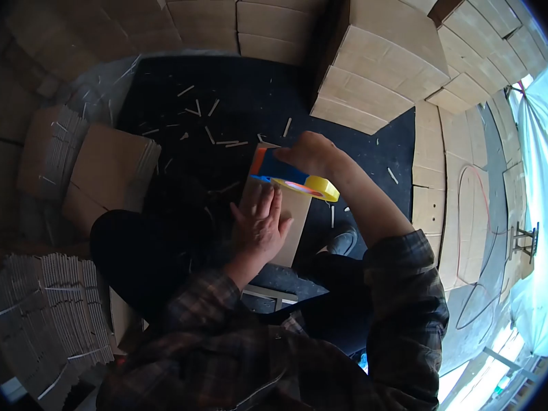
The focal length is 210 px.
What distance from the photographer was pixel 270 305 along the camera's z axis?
2.264ft

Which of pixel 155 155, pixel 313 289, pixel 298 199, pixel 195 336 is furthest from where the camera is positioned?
pixel 313 289

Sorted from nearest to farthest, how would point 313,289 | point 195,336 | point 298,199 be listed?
point 195,336
point 298,199
point 313,289

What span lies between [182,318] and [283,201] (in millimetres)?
303

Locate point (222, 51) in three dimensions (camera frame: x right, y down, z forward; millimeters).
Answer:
(-198, -609, 660)

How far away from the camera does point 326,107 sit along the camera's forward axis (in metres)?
0.60

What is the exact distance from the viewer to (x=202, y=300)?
30.6 centimetres

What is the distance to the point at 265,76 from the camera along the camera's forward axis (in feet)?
2.26

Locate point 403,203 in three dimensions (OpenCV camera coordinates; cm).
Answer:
(50.5, -0.5, 71.9)

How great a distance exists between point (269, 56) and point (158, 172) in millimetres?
594

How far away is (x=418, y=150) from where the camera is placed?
72.9cm

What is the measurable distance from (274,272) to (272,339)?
17.63 inches

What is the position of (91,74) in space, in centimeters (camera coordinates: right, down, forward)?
(-95.4, -68.9, 63.3)

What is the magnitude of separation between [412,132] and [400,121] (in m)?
0.07

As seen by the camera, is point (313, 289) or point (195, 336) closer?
point (195, 336)

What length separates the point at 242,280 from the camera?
37.4 centimetres

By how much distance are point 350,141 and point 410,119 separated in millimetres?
318

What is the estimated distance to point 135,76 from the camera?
640mm

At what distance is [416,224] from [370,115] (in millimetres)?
486

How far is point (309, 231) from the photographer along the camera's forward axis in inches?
27.32

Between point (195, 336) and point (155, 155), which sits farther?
point (155, 155)

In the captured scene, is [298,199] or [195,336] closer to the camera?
[195,336]

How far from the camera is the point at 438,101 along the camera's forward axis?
0.70 m
